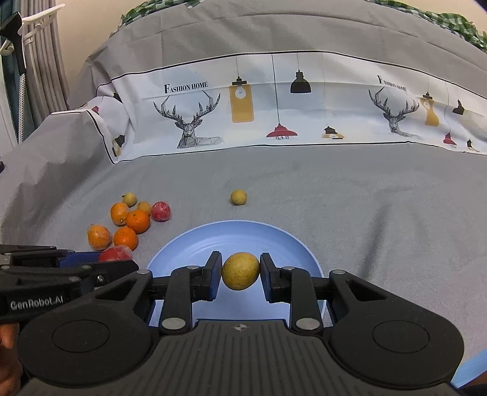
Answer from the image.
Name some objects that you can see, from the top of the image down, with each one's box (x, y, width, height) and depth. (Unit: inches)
red round fruit: [151, 201, 20, 20], 13.6 in
orange tangerine: [126, 209, 24, 25], 12.7 in
blue plate: [148, 220, 176, 106], 11.4 in
orange tangerine: [113, 226, 25, 25], 11.7 in
red round fruit: [98, 245, 34, 17], 6.8 in

